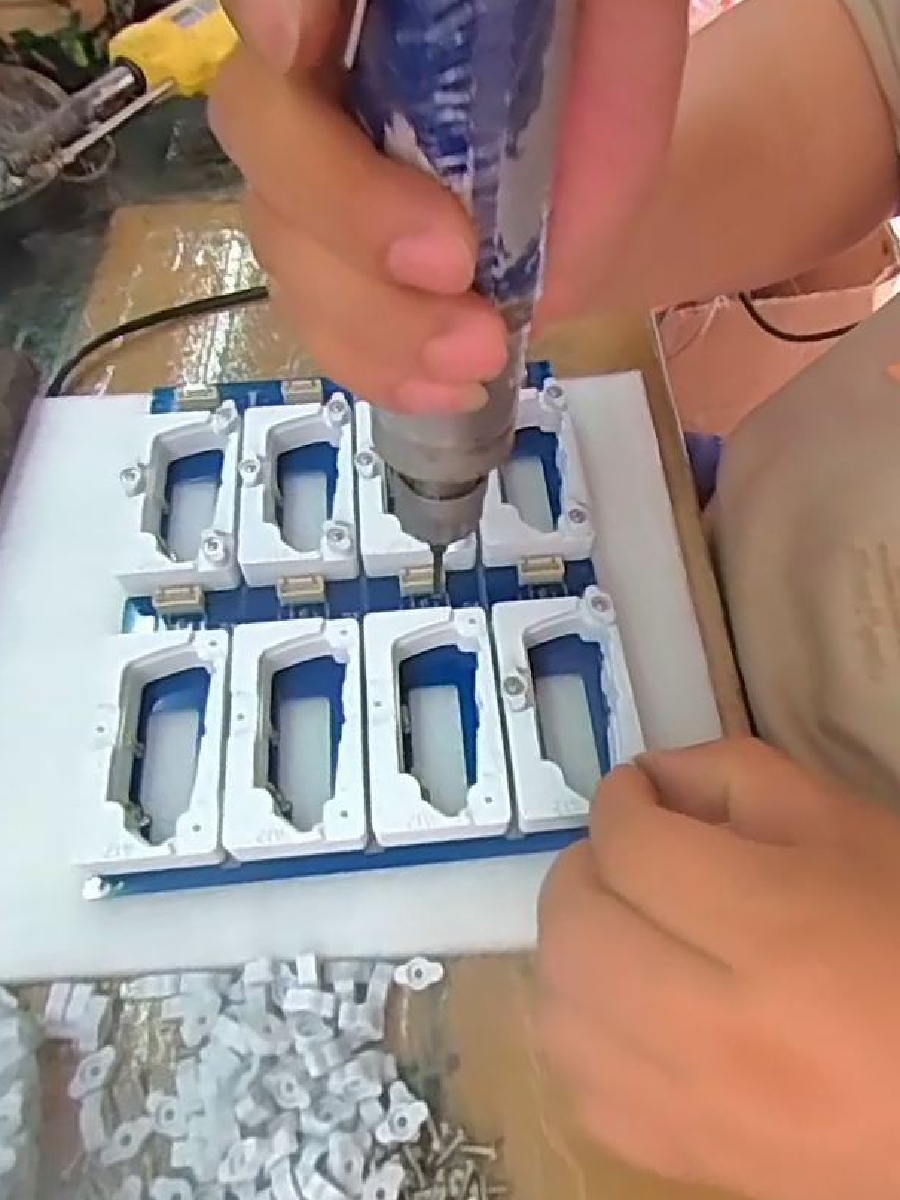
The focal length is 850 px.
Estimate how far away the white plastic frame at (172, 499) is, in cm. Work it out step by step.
Edge pixels: (181, 414), (177, 588)
Physical size ≈ 6.1 cm
Size in the image = √((181 - 177)² + (588 - 414)²) = 174 px
Distance from the camera = focal length × physical size / size in the image = 850 × 6.1 / 174 = 29.8 cm
